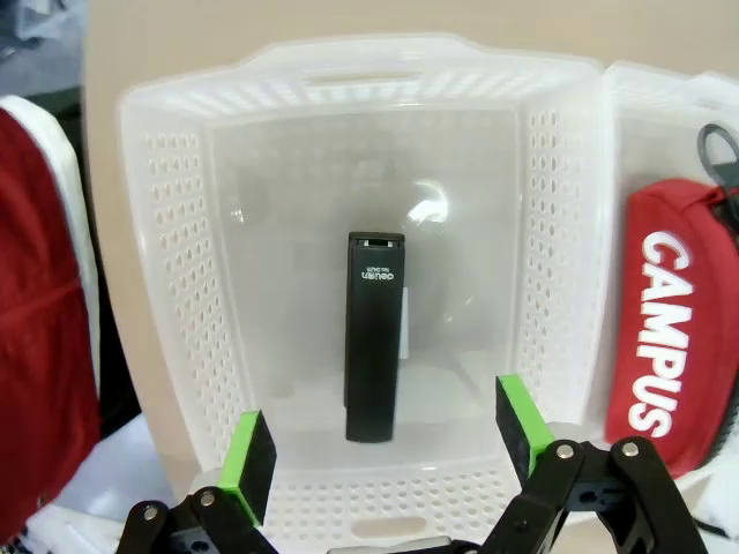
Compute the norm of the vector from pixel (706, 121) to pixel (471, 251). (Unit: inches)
about 8.3 inches

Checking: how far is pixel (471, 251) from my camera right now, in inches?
about 9.8 inches

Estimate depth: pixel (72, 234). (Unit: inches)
about 10.7 inches

